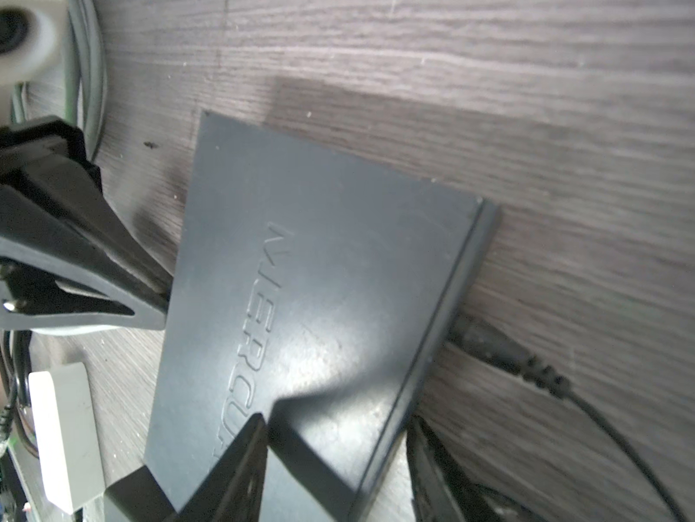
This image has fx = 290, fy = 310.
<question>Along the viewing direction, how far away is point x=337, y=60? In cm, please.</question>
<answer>About 10.4cm.</answer>
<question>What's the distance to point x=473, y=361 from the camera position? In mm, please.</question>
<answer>About 88mm.</answer>
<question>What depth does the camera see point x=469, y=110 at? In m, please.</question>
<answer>About 0.084m.</answer>
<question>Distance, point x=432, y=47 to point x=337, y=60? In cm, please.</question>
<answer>About 3.3cm.</answer>
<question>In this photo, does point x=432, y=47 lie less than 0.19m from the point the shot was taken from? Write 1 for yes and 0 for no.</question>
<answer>1</answer>
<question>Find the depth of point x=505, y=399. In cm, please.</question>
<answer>About 8.4cm.</answer>
